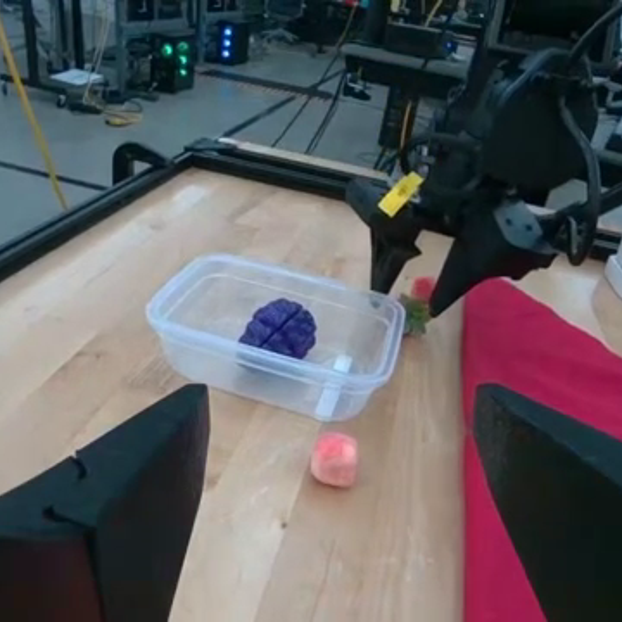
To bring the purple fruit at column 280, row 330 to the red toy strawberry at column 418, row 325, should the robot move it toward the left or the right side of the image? right
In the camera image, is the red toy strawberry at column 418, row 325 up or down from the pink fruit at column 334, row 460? up
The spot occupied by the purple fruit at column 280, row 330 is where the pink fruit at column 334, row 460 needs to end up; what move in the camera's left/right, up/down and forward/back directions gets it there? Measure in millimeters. left by 33 millimetres / up by 74 millimetres / forward by 73 millimetres
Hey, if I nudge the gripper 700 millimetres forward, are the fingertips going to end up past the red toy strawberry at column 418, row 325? yes
